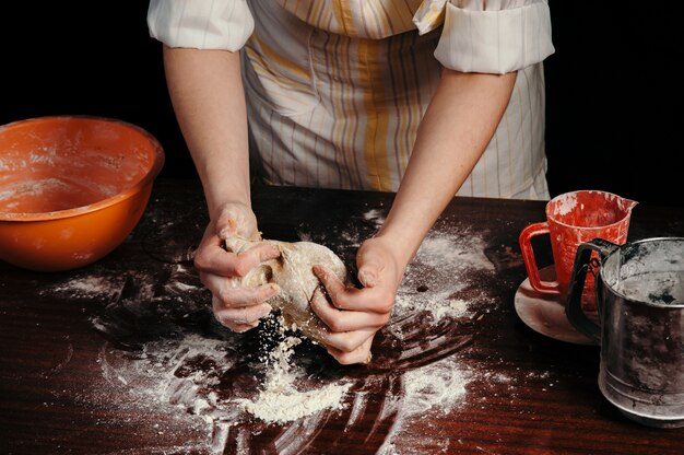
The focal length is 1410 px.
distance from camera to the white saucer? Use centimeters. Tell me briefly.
Looks like 151 centimetres.
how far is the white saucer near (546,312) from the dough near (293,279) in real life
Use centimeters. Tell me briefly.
approx 28 centimetres
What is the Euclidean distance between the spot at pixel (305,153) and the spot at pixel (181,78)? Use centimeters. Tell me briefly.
Around 26 centimetres.
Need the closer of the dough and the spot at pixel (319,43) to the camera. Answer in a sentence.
The dough is closer to the camera.
